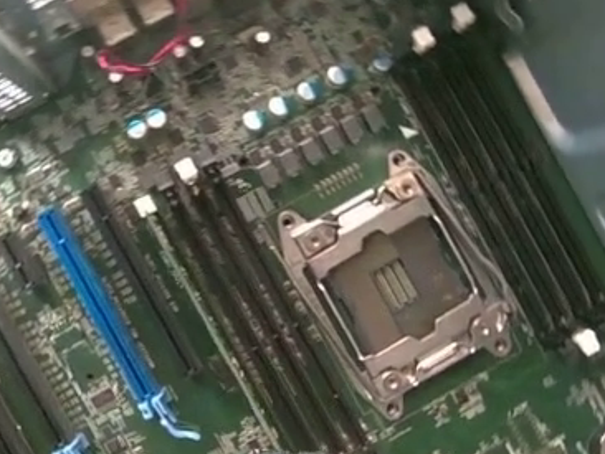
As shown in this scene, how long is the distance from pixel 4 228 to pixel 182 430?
0.378 feet

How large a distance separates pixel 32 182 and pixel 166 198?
0.060 meters

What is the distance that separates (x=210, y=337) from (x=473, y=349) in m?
0.115

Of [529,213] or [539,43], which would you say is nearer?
[539,43]

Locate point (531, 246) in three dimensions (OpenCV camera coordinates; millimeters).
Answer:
(101, 9, 297)

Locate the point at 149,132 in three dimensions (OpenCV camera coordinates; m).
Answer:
(-0.067, -0.041, 0.280)

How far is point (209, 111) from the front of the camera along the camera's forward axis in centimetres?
28.4

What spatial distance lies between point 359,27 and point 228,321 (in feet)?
0.468

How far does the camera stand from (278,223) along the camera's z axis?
285 millimetres

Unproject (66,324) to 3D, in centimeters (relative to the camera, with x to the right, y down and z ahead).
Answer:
(-10.2, 4.2, 27.5)

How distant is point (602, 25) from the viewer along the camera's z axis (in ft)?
0.776

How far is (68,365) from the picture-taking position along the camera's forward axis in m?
0.274

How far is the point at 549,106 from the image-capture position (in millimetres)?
293

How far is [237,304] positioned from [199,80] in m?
0.097

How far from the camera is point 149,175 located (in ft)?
0.908

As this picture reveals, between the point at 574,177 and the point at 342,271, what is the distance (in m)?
0.112

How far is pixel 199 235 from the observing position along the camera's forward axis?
277 mm

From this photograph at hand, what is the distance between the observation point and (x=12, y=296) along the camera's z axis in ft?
0.893

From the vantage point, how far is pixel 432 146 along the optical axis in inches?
11.64

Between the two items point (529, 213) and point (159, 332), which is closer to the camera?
point (159, 332)
